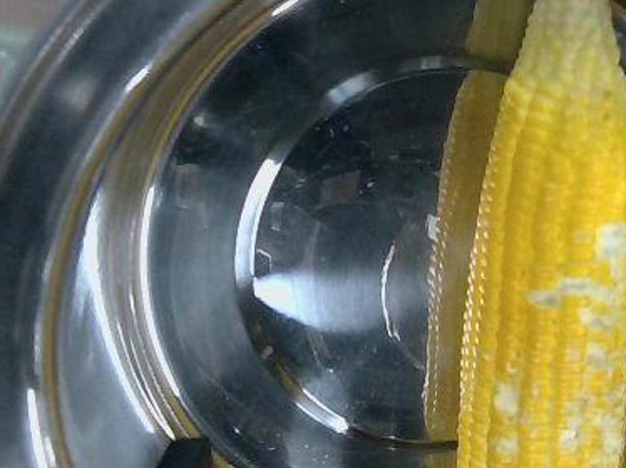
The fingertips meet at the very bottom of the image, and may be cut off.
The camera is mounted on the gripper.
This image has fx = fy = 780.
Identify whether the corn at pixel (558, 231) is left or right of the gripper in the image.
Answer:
Right!
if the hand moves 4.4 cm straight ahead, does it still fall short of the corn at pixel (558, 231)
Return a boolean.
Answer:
true
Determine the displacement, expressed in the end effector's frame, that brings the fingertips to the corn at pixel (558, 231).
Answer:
Right by 3.5 cm, up by 3.6 cm, forward by 5.8 cm
